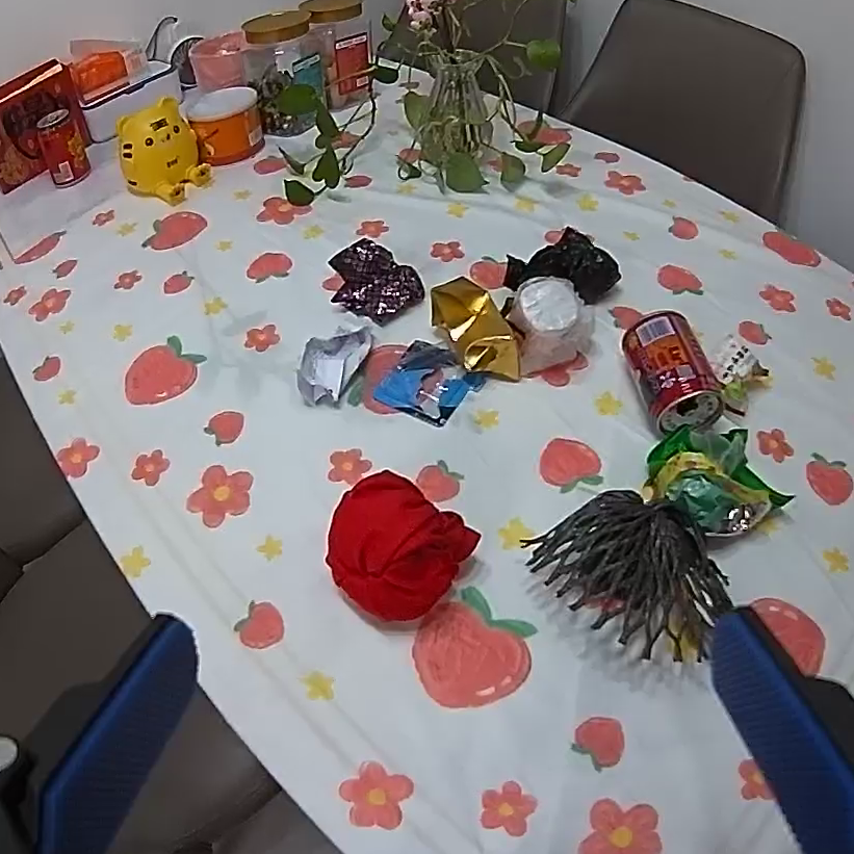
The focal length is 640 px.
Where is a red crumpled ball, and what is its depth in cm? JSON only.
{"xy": [391, 544], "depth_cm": 37.4}
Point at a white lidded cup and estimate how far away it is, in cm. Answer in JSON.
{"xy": [549, 319], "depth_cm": 50.0}
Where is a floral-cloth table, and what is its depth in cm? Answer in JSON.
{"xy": [552, 806], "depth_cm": 34.6}
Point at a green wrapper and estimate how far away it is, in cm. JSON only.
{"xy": [718, 483], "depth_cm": 41.8}
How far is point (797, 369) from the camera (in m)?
0.56
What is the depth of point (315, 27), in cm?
76.5
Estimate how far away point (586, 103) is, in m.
1.14
